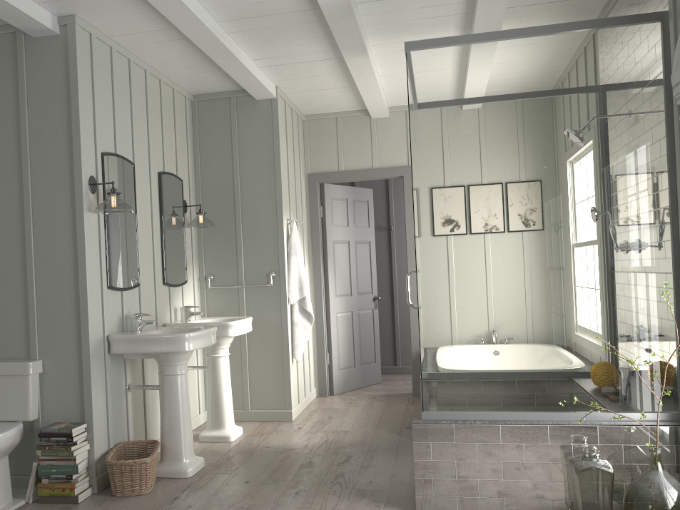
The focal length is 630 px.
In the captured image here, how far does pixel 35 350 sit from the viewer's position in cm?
362

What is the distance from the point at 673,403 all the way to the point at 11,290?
3597 millimetres

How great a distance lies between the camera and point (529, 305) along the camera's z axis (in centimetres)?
312

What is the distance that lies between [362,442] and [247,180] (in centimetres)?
232

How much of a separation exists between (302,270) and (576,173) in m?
2.71

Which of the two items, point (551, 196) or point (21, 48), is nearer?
point (551, 196)

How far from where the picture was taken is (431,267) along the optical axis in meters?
3.19

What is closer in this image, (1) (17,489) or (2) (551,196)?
(2) (551,196)

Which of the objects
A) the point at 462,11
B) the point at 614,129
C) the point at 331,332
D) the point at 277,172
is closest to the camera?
the point at 614,129

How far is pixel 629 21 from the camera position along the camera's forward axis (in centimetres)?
306

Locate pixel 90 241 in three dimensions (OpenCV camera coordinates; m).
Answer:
(-1.47, -0.08, 3.66)

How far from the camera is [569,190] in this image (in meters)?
3.10

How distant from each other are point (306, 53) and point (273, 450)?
2.81 meters

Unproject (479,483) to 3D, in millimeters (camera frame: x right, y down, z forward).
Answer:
(676, 1118, 3092)

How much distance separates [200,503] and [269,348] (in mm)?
1961

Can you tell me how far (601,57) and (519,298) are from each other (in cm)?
121

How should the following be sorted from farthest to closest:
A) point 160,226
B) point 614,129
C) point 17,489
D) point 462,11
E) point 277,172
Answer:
point 277,172 → point 160,226 → point 462,11 → point 17,489 → point 614,129

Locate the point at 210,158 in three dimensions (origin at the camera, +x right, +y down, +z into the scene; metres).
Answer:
(-1.10, -0.82, 5.33)

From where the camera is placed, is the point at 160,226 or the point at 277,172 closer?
the point at 160,226

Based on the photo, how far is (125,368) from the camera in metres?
3.97

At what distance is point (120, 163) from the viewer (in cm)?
403

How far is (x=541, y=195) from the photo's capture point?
3.12 m

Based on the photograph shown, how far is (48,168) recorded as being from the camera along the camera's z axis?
11.9 ft
